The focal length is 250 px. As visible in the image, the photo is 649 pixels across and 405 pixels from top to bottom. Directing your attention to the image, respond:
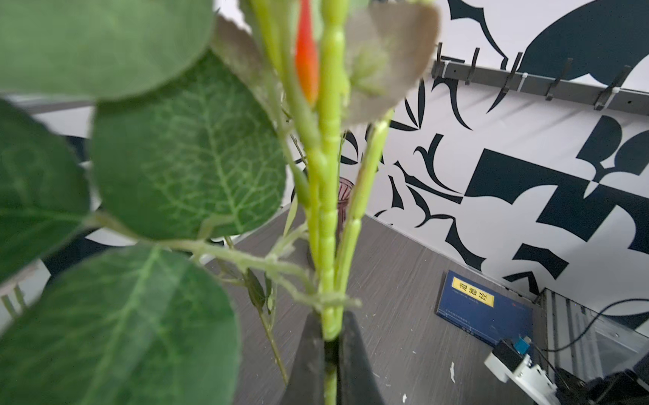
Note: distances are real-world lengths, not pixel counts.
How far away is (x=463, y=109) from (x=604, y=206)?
344 mm

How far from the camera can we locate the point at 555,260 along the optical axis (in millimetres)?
623

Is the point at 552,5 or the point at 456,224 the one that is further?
the point at 456,224

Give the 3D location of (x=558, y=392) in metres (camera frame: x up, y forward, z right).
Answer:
(-0.247, 0.365, 0.325)

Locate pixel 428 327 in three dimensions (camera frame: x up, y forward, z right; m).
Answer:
(-0.251, 0.561, 0.224)

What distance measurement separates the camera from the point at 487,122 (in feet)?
1.926

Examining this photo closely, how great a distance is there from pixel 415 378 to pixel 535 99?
0.580 m

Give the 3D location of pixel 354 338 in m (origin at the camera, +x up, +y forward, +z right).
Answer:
(-0.039, 0.080, 0.009)

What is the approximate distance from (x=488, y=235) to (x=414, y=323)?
0.327 meters

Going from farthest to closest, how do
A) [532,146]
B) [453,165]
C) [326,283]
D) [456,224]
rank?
[456,224], [453,165], [532,146], [326,283]

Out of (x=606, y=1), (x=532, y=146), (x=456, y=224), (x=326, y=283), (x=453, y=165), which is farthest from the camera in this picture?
(x=456, y=224)

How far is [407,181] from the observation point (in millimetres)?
777

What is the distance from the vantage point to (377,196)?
86.9cm

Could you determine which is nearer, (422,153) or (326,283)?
(326,283)

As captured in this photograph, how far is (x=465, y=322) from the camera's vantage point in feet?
1.858

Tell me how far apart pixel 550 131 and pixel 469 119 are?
15.8 centimetres

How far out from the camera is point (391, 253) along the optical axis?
0.722 meters

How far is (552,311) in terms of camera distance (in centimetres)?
61.3

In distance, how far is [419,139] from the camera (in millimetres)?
702

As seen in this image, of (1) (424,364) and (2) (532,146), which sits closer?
(1) (424,364)

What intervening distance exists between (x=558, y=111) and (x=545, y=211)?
216 mm

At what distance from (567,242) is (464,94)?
404 mm

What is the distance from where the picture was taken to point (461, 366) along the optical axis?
0.507 metres
